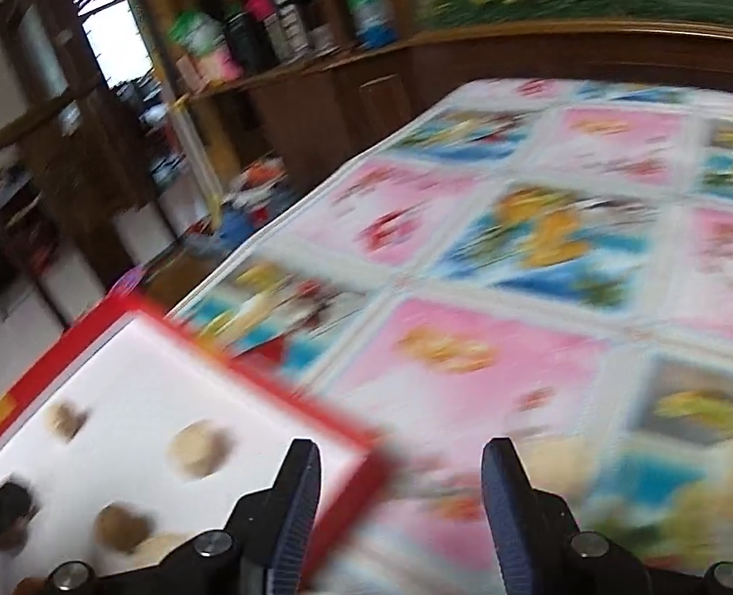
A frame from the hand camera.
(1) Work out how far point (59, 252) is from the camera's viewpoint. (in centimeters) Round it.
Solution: 350 centimeters
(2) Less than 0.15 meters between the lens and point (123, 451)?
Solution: nope
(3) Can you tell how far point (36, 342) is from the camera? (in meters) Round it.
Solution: 2.32 meters
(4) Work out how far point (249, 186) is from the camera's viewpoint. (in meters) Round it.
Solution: 1.87 meters
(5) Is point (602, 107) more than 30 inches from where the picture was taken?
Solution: nope
